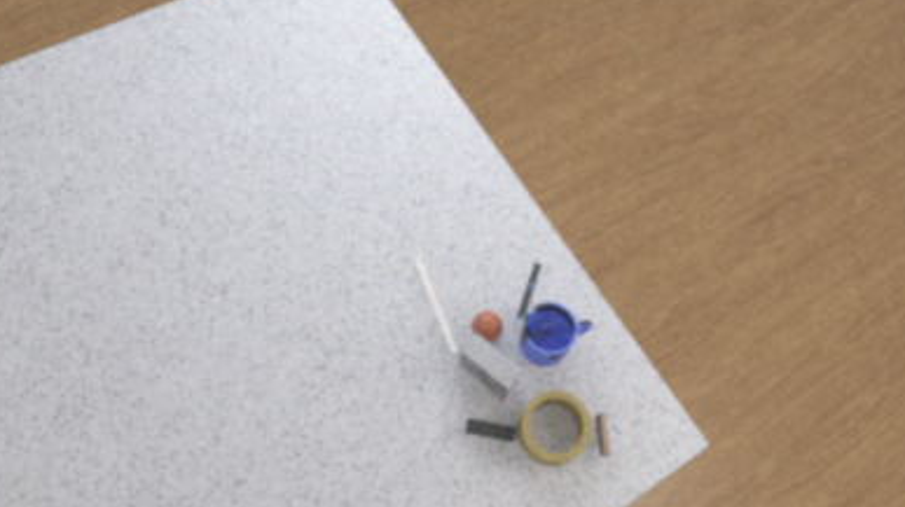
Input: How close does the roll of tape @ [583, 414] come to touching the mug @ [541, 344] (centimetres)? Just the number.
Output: 4
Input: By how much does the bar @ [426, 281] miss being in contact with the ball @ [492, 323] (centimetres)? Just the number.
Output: 3
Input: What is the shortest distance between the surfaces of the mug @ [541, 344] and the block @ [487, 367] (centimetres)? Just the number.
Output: 3
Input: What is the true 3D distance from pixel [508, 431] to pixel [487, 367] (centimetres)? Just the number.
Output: 10
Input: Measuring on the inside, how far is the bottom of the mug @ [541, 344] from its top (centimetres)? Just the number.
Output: 7
